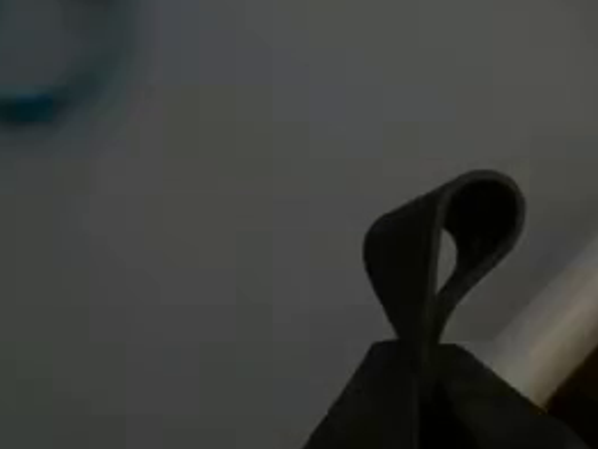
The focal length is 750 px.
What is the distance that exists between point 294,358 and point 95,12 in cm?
13.3

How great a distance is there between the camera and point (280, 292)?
241mm

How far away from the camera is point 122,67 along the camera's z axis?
25.3cm

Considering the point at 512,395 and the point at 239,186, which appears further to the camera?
the point at 239,186

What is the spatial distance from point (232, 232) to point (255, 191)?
17mm

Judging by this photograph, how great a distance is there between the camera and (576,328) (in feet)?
0.652

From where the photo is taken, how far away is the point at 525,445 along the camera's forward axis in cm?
7.1

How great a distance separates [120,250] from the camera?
9.16 inches

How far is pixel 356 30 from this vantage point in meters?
0.281

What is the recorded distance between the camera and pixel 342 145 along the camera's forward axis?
0.264 metres

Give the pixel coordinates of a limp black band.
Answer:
(443, 241)

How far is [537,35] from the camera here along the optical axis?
0.990 feet

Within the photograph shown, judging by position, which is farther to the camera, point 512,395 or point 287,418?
point 287,418

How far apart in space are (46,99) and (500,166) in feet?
0.525

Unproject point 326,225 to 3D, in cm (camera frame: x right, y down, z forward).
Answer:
(1.0, 0.1, 25.2)

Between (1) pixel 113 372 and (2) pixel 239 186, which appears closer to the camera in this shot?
(1) pixel 113 372

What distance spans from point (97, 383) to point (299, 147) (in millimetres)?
101

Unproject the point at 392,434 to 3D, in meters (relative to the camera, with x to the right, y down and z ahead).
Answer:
(0.009, 0.021, 0.074)
